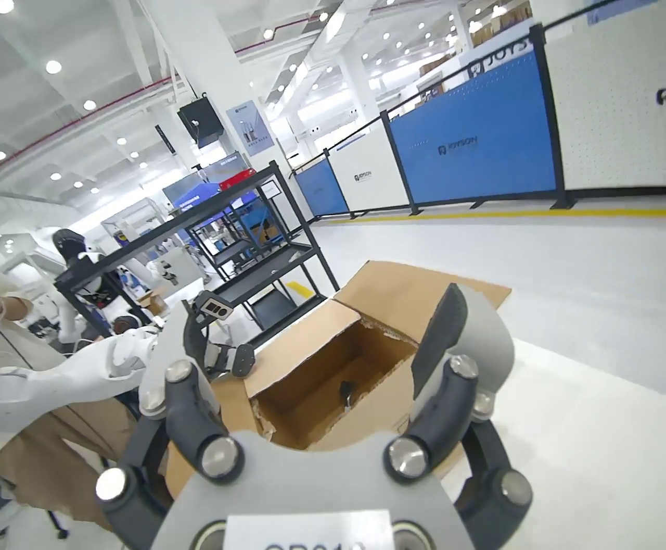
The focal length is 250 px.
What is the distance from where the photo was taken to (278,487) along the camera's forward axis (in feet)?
0.177

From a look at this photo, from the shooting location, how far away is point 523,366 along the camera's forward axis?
1.278 feet

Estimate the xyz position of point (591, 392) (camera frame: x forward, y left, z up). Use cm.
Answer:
(31.5, -35.3, -15.7)

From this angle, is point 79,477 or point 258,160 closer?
point 79,477

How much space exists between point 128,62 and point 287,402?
220.09 inches

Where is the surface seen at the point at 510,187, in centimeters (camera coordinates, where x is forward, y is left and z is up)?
(198.0, -146.5, 71.0)

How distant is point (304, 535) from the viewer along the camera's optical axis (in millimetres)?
46

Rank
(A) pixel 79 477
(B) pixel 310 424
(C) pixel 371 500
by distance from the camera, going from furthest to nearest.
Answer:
(A) pixel 79 477
(B) pixel 310 424
(C) pixel 371 500

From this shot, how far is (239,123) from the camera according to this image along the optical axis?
2.985 metres

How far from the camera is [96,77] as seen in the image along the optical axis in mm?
3396

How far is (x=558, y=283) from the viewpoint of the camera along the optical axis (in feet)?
4.127

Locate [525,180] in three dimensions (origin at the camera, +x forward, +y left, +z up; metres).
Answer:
(1.876, -1.521, 0.736)

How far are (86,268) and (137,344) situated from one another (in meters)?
0.413

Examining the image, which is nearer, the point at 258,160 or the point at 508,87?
the point at 508,87

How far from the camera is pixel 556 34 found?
1.272 m

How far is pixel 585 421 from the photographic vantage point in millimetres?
294

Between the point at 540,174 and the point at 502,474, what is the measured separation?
95.93 inches

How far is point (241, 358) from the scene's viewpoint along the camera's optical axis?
0.443 meters

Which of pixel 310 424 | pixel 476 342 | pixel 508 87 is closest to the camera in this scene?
pixel 476 342

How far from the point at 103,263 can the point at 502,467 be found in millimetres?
922

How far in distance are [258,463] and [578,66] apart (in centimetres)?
230.2

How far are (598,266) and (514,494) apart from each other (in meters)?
1.779
